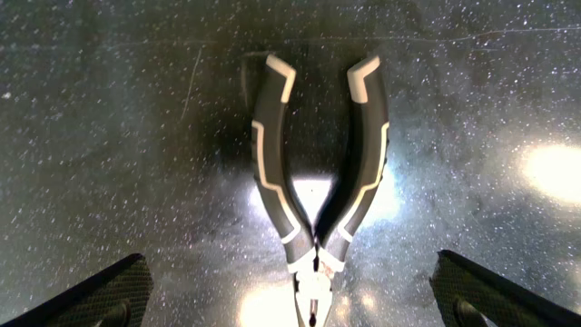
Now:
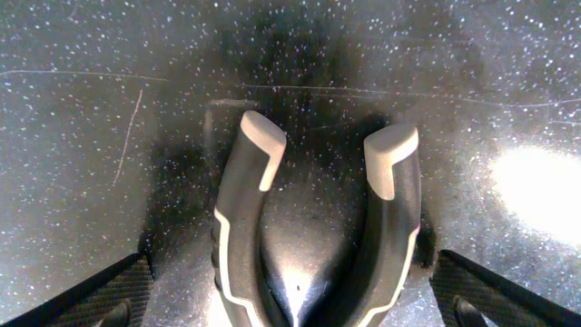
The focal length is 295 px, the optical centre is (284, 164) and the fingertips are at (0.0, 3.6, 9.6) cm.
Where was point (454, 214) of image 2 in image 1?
[417, 123]
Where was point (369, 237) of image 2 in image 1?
[356, 139]
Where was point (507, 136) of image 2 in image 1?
[444, 62]
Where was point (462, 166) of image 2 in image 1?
[417, 87]
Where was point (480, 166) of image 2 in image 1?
[429, 86]
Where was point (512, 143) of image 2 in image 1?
[449, 67]
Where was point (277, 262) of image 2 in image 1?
[296, 171]
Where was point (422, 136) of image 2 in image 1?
[387, 67]
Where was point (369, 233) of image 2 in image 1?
[357, 137]
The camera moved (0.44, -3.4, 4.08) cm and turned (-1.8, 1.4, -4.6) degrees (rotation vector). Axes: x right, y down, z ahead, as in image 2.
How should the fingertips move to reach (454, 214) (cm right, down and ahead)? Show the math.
Match in image 1: (417, 123)
Lens distortion: small
Without the rotation = (417, 123) rotated by (1.8, -1.4, 4.6) degrees = (412, 124)
Disparity in y = 124 - 214 = -90 px
Pixels from centre = 124 - 164 = -40 px
Depth = (focal length * move down - pixels from centre * move ahead) / disparity = (295 * (-3.4) - (-40) * 4.08) / (-90) = (-1003 - (-163.2)) / (-90) = -839.8 / (-90) = 9.3 cm
Right of the camera = (x - centre x) * depth / focal length = (454 - 284) * 9.3 / 295 = 5.4 cm
Down from the camera = (y - centre y) * depth / focal length = (214 - 164) * 9.3 / 295 = 1.6 cm
From the fingertips = (right, down, depth) - fingertips = (5.4, 1.6, 9.3) - (0.0, 3.6, 9.6) = (5.4, -2.0, -0.3) cm
Is that point where the fingertips would close? no
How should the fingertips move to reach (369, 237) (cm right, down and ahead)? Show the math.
Match in image 1: (356, 139)
Lens distortion: small
Without the rotation = (356, 139) rotated by (1.8, -1.4, 4.6) degrees = (351, 135)
Disparity in y = 135 - 237 = -102 px
Pixels from centre = 135 - 164 = -29 px
Depth = (focal length * move down - pixels from centre * move ahead) / disparity = (295 * (-3.4) - (-29) * 4.08) / (-102) = (-1003 - (-118.32)) / (-102) = -884.68 / (-102) = 8.7 cm
Right of the camera = (x - centre x) * depth / focal length = (369 - 284) * 8.7 / 295 = 2.5 cm
Down from the camera = (y - centre y) * depth / focal length = (237 - 164) * 8.7 / 295 = 2.2 cm
From the fingertips = (right, down, depth) - fingertips = (2.5, 2.2, 8.7) - (0.0, 3.6, 9.6) = (2.5, -1.4, -0.9) cm
Is that point where the fingertips would close? maybe
